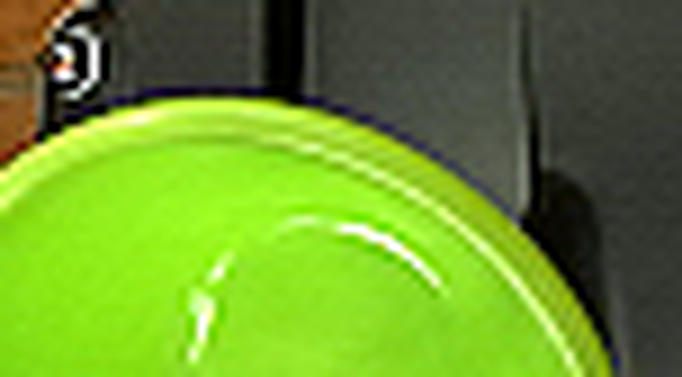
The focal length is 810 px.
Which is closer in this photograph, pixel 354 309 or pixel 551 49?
pixel 354 309

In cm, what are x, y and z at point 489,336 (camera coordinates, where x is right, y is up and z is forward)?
(2.9, -2.9, 15.6)

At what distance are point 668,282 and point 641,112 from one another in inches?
3.58

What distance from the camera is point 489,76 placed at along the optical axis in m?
0.490

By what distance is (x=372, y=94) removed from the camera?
539 millimetres

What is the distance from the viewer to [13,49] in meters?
1.130

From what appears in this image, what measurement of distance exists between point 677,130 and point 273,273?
0.304 metres

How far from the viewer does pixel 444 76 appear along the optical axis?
20.23 inches

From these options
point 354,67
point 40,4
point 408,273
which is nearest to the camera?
point 408,273

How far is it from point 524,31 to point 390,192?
1.147ft

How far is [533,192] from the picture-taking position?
45.2cm

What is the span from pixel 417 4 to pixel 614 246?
0.215 metres

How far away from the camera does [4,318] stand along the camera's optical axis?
0.513ft

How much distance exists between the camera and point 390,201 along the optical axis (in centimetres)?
15.3

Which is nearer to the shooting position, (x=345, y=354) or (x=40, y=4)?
(x=345, y=354)

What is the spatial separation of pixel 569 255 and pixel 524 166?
6.0 centimetres

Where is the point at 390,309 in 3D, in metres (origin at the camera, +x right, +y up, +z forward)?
(0.010, -0.024, 0.162)

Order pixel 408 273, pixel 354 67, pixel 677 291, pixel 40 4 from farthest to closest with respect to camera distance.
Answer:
1. pixel 40 4
2. pixel 354 67
3. pixel 677 291
4. pixel 408 273

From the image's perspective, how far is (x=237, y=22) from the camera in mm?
584

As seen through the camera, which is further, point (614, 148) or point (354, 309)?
point (614, 148)

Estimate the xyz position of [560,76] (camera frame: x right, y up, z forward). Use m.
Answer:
(0.124, 0.063, 0.444)

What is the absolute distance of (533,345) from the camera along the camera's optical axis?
14.9 cm

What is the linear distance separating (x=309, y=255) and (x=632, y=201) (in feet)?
0.980
